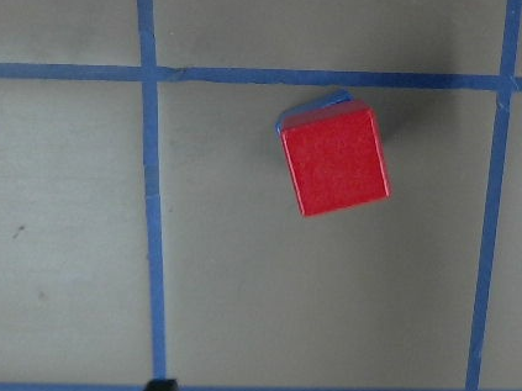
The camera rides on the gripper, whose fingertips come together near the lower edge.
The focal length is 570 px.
Prompt: Determine the axial distance between the fingertips and the red block seen at (x=331, y=142). Use a full sentence.
Response: Moving straight along its axis, the tool tip reaches the level of the red block seen at (x=331, y=142) after 164 mm.

Prompt: Where is the red block seen at (x=331, y=142) vertically relative to where my hand is pointing, in the wrist camera image? Use a full sentence.
Response: For the arm to point straight at the red block seen at (x=331, y=142), its up/down shift in the gripper's own frame is 62 mm up.

